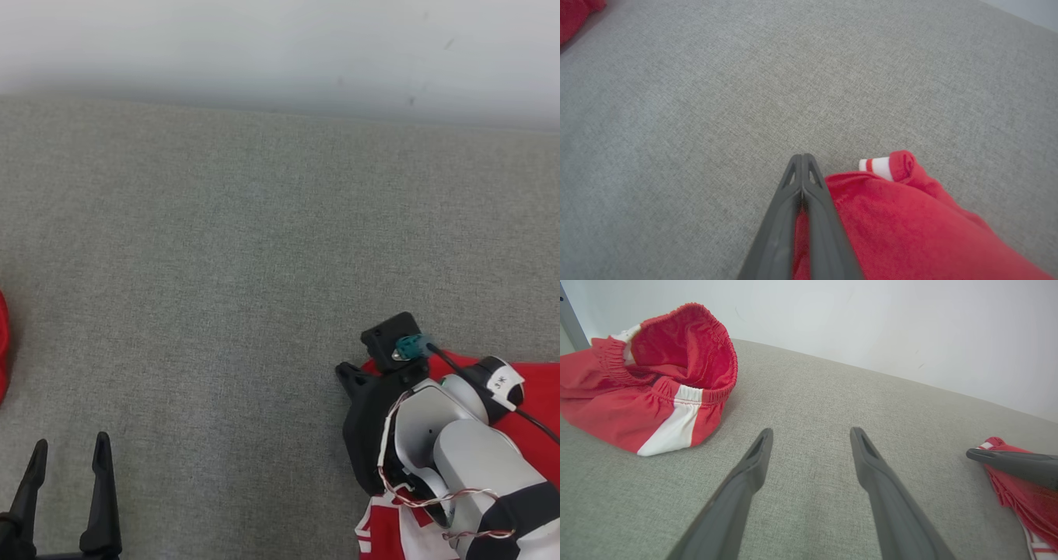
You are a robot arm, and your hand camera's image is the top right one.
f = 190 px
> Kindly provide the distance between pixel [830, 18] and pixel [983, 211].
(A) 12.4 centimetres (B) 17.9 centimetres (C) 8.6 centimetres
B
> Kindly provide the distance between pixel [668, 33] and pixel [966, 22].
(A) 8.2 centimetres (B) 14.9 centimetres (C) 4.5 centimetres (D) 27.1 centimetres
D
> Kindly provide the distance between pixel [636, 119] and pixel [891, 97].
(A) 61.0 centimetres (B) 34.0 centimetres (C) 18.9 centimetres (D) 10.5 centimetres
C
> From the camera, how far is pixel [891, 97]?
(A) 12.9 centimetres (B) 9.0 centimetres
A
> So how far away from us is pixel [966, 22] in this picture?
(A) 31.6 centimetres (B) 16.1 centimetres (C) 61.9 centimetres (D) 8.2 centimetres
B
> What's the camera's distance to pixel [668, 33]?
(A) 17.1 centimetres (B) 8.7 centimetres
A
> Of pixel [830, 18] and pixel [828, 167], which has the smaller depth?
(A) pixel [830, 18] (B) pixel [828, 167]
B
